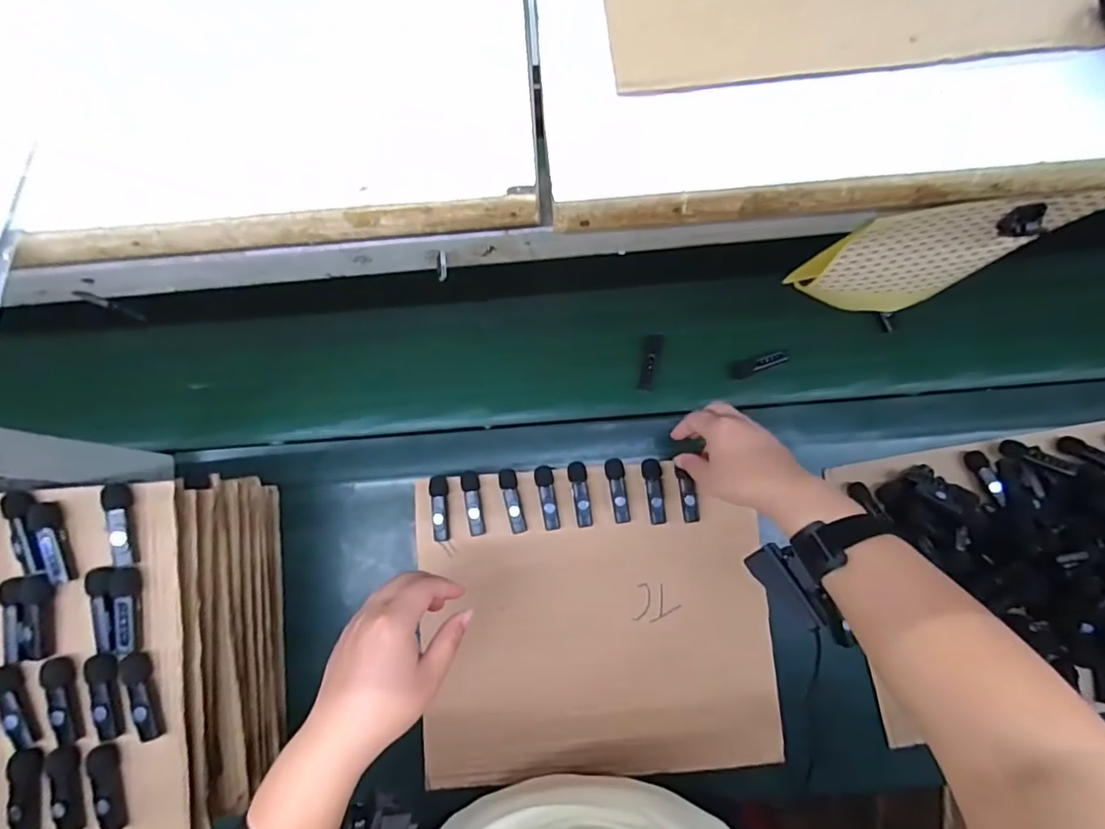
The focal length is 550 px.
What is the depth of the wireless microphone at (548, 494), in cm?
56.6
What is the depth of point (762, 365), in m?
0.634
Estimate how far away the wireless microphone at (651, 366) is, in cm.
64.0
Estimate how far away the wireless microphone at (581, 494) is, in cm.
56.3
